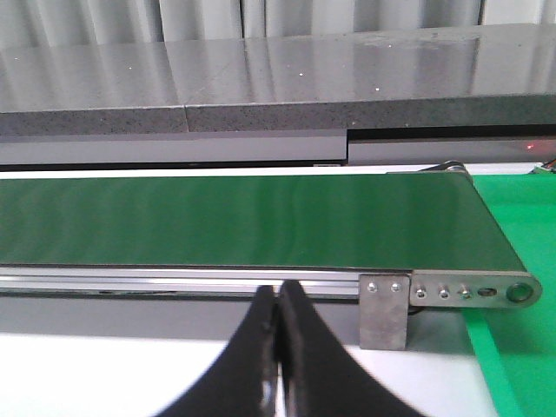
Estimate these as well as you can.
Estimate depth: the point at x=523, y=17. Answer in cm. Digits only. 102.9
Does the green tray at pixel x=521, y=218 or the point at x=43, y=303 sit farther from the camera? green tray at pixel x=521, y=218
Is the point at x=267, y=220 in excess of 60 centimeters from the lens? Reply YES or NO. NO
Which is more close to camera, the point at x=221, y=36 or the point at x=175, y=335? point at x=175, y=335
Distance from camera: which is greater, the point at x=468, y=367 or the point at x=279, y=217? point at x=279, y=217
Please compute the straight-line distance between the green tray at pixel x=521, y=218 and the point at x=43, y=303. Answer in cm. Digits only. 48.4
